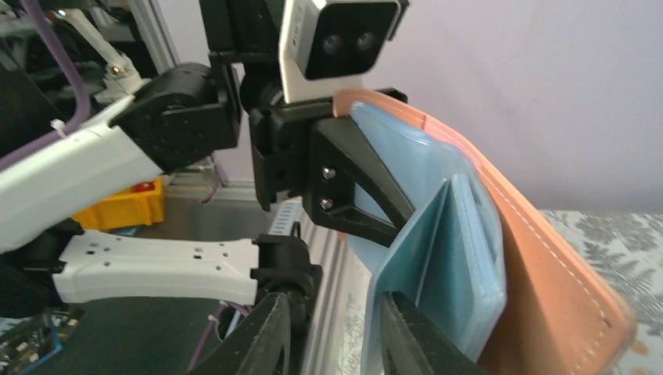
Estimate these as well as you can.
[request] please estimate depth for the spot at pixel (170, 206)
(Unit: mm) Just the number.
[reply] 713
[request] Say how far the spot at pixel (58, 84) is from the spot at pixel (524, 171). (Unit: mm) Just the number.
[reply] 3191
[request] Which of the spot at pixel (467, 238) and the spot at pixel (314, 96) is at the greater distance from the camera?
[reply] spot at pixel (314, 96)
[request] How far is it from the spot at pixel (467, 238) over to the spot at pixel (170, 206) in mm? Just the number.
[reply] 734
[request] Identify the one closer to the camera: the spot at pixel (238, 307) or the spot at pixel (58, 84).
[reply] spot at pixel (238, 307)
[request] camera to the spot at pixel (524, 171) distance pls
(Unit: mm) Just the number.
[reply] 599
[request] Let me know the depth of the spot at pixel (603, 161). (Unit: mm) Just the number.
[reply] 560
